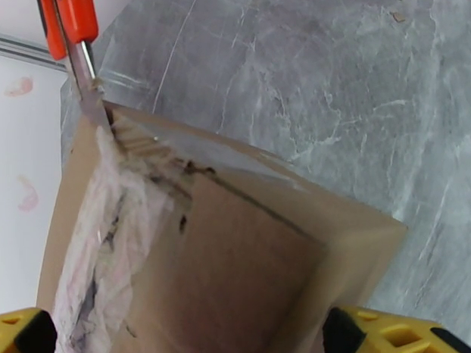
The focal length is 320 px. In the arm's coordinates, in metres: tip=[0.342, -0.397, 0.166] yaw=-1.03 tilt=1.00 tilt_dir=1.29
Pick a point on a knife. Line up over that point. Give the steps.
Knife: at (75, 10)
Spot straight below the gripper: (354, 269)
Gap right in the picture ~ -0.026 m
Gap up in the picture ~ 0.110 m
Picture right, in the arm's axes = (cos(yaw), sin(yaw)) = (cos(-1.03), sin(-1.03)) = (0.515, -0.857)
Picture up, in the arm's axes = (-sin(yaw), cos(yaw)) = (0.857, 0.515)
Move = gap right * picture right + gap up * picture up = -0.026 * (0.515, -0.857) + 0.110 * (0.857, 0.515) = (0.081, 0.079) m
Goal = tip + move = (0.342, -0.397) + (0.081, 0.079) = (0.423, -0.318) m
Distance to move = sqrt(0.081**2 + 0.079**2) = 0.113 m
Lined up to begin with (within 0.02 m)? 0.113 >= 0.02, so no
